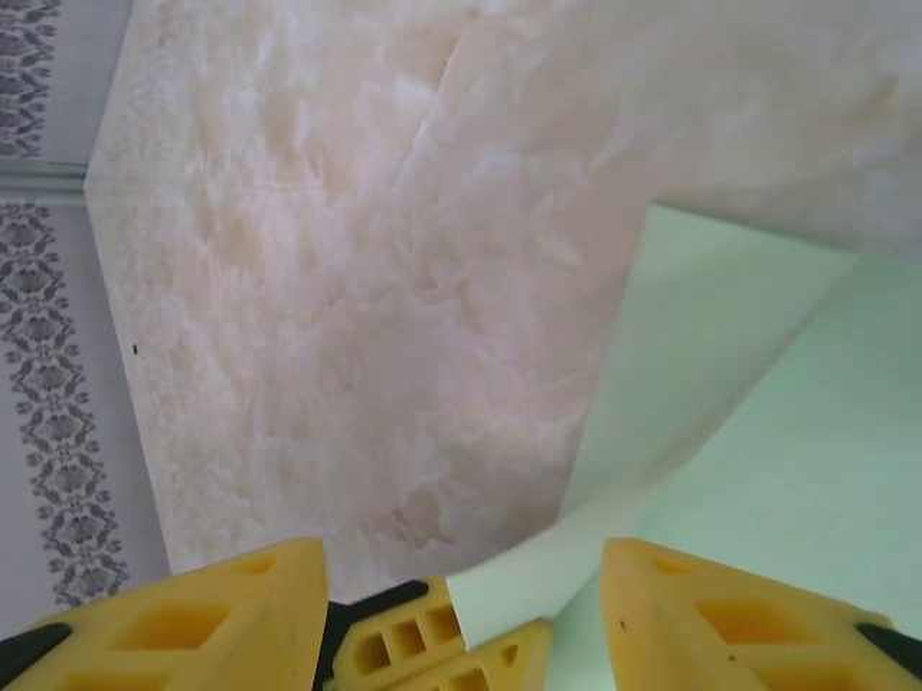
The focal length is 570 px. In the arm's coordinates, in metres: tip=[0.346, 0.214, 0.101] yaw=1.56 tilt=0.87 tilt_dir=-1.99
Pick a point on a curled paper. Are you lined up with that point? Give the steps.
Curled paper: at (663, 360)
Spot straight below the gripper: (706, 447)
Gap right in the picture ≈ -0.014 m
Gap up in the picture ≈ 0.023 m
Picture right, in the arm's axes = (cos(yaw), sin(yaw)) = (cos(1.56), sin(1.56)) = (0.011, 1.000)
Picture up, in the arm's axes = (-sin(yaw), cos(yaw)) = (-1.000, 0.011)
Move = gap right × picture right + gap up × picture up = -0.014 × (0.011, 1.000) + 0.023 × (-1.000, 0.011) = (-0.023, -0.014) m
Goal = tip + move = (0.346, 0.214) + (-0.023, -0.014) = (0.323, 0.200) m
Length of the move = √((-0.023)² + (-0.014)²) = 0.027 m
Lined up (within 0.02 m)? 0.027 ≥ 0.02, so no
